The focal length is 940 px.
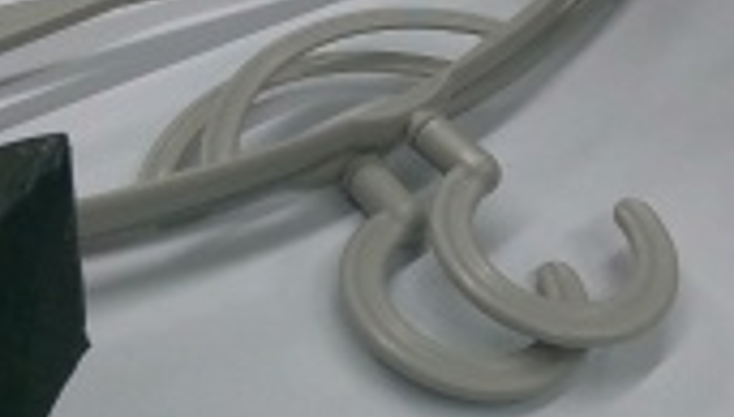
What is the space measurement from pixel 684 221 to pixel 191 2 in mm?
193

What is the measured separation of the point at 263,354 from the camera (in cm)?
23.2

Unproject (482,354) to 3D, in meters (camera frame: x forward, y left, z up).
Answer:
(0.238, -0.029, -0.036)

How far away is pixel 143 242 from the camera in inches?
10.04

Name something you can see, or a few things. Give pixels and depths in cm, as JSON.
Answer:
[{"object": "hooks", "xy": [508, 298], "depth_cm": 22.7}]

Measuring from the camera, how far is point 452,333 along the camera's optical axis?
24.2cm

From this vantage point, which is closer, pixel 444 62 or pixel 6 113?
pixel 6 113

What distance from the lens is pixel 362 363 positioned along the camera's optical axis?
0.763 ft

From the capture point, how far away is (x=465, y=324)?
0.801 feet

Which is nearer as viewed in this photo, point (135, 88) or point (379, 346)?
point (379, 346)

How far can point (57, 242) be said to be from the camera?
90 mm

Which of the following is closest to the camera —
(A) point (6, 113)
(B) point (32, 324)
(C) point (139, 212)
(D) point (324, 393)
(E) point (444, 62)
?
(B) point (32, 324)

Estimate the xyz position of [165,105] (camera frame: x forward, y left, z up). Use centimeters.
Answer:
(29.9, 6.5, 3.4)

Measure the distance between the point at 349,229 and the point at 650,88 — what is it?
0.434 feet

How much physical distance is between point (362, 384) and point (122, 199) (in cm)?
7.9

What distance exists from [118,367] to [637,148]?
0.177 metres

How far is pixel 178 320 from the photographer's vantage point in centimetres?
23.7

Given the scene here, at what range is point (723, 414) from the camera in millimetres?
231
